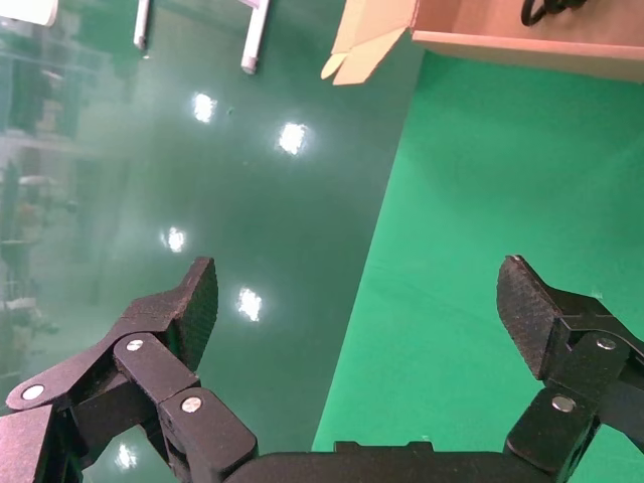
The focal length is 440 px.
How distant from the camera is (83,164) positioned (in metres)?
2.430

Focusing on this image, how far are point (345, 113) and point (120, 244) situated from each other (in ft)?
4.803

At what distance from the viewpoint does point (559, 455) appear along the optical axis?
0.071 m

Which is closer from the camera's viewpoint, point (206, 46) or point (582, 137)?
point (582, 137)

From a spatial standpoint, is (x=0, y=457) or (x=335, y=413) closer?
(x=0, y=457)

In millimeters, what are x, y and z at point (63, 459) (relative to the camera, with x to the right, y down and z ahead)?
(-52, 44, 88)

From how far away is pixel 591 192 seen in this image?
28.5cm

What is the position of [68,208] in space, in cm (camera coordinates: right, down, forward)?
(-146.4, -18.9, 255.5)

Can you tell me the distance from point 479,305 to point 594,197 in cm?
11.2

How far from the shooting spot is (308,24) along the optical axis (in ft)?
4.447

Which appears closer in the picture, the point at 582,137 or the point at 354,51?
the point at 582,137

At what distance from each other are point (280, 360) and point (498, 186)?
130.7 cm

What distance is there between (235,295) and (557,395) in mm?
1620

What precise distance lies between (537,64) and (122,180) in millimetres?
2187

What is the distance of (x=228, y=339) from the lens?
1686 millimetres

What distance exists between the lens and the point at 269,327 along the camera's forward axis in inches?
60.83

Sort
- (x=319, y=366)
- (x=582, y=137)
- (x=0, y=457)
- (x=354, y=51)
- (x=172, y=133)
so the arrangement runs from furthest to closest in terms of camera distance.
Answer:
(x=172, y=133) → (x=319, y=366) → (x=354, y=51) → (x=582, y=137) → (x=0, y=457)

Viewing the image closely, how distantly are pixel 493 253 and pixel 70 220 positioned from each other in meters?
2.723

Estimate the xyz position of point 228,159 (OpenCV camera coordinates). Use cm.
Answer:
(-34.4, -30.4, 163.4)

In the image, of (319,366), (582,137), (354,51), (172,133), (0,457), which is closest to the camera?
(0,457)

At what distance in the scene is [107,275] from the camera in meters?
2.295

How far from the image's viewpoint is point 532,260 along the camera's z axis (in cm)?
31.1

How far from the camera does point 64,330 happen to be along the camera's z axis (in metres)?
2.626
